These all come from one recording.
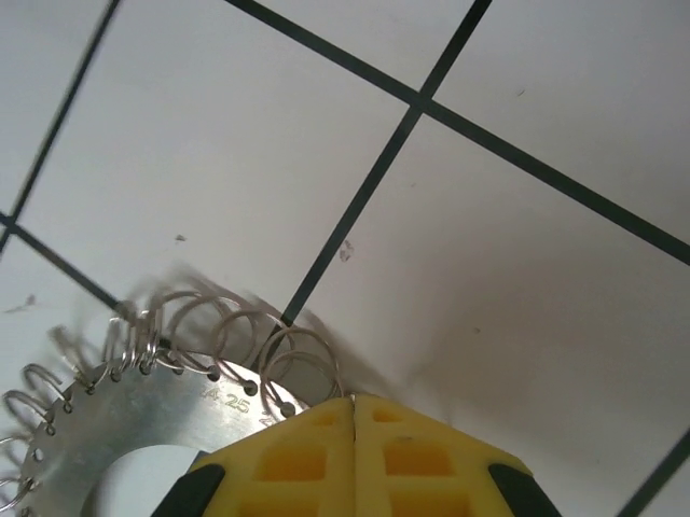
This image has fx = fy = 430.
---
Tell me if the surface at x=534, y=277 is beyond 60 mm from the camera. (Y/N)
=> Y
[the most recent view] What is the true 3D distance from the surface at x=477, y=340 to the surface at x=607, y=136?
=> The 3D distance between the surface at x=477, y=340 and the surface at x=607, y=136 comes to 60 mm.
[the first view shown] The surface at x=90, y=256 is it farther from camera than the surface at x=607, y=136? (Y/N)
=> Y
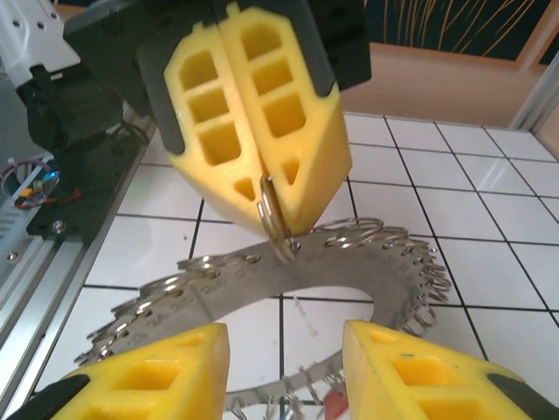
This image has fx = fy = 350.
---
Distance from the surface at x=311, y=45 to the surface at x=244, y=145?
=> The Euclidean distance from the surface at x=244, y=145 to the surface at x=311, y=45 measures 33 mm.
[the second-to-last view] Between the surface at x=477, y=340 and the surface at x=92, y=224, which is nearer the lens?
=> Between the surface at x=477, y=340 and the surface at x=92, y=224, the nearer to the camera turns out to be the surface at x=477, y=340.
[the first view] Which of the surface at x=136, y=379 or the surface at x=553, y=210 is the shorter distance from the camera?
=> Of the surface at x=136, y=379 and the surface at x=553, y=210, the camera is closer to the surface at x=553, y=210.
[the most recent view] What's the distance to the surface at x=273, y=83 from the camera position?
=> The z-distance from the camera to the surface at x=273, y=83 is 98 mm.
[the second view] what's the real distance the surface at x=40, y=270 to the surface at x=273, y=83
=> The surface at x=40, y=270 and the surface at x=273, y=83 sit about 359 mm from each other.
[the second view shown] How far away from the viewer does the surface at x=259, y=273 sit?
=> The surface at x=259, y=273 appears at a camera distance of 108 mm.
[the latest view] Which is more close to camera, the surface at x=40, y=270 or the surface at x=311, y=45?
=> Between the surface at x=40, y=270 and the surface at x=311, y=45, the one closer to the camera is the surface at x=311, y=45.
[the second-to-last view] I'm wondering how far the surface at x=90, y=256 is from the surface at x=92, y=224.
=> A string stretched from the surface at x=92, y=224 to the surface at x=90, y=256 would measure 11 mm.
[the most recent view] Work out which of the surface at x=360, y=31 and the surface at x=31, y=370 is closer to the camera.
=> Looking at the surface at x=360, y=31 and the surface at x=31, y=370, the camera sits closer to the surface at x=360, y=31.
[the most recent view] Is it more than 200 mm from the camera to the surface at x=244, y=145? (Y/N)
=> N
